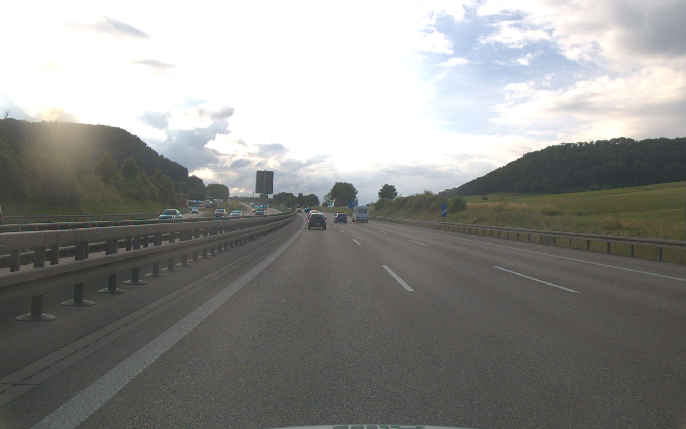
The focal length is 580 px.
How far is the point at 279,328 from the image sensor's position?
25.0 ft

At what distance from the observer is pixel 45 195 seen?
195 feet

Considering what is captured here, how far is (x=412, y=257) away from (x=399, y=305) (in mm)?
11099

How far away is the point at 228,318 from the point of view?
27.1 feet

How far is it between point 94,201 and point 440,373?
77.0 m

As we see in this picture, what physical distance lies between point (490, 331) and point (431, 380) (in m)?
2.49

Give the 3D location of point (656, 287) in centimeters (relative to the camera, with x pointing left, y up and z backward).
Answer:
(-669, -159, -1254)

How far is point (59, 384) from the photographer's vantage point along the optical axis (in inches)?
198

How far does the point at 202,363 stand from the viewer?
18.9ft

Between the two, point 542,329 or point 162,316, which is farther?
point 162,316

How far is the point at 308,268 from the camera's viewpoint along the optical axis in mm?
15913

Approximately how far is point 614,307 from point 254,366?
6.74 m

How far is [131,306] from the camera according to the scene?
892cm

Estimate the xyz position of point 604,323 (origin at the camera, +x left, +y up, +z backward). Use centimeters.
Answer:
(-368, -155, -830)

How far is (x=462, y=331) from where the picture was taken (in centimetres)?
765

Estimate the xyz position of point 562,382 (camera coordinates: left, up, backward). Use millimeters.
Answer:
(-1968, -1503, -5318)

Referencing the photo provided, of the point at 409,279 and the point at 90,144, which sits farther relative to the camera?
the point at 90,144

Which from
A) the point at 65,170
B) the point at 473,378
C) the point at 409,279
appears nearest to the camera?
the point at 473,378

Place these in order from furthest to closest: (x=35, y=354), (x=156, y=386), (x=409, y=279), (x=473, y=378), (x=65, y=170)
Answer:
(x=65, y=170)
(x=409, y=279)
(x=35, y=354)
(x=473, y=378)
(x=156, y=386)

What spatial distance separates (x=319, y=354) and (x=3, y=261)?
5971mm

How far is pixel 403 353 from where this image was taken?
20.8 feet

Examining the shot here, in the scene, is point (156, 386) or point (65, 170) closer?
point (156, 386)

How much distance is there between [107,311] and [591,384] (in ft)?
21.9
